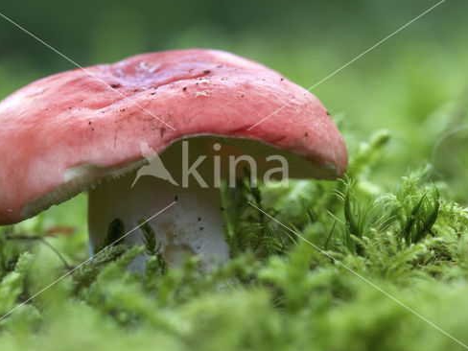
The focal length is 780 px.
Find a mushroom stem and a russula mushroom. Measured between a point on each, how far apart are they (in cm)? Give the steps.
Mushroom stem: pixel (156, 196), depth ≈ 16.2 cm
Russula mushroom: pixel (132, 135), depth ≈ 13.8 cm
Offset across the image ≈ 1.2 cm
Depth offset = 16.2 - 13.8 = 2.4 cm
Straight-line distance = √(offset across the image² + depth offset²) = √(1.2² + 2.4²) = 2.7 cm
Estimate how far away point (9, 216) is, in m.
0.143
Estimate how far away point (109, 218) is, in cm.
16.6
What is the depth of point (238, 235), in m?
0.163
